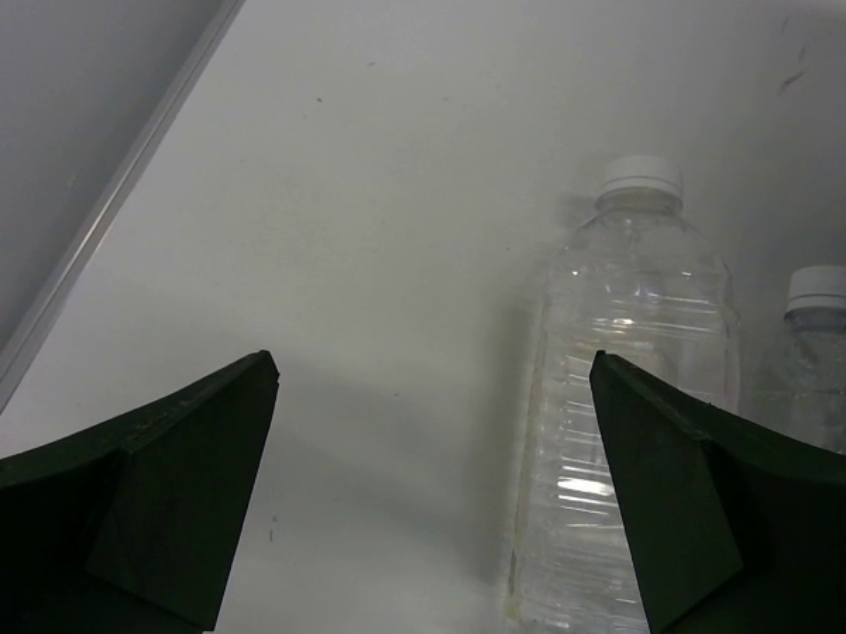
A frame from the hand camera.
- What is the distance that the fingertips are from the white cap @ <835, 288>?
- 7.9 inches.
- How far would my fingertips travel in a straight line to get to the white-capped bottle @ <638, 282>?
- 4.5 inches.
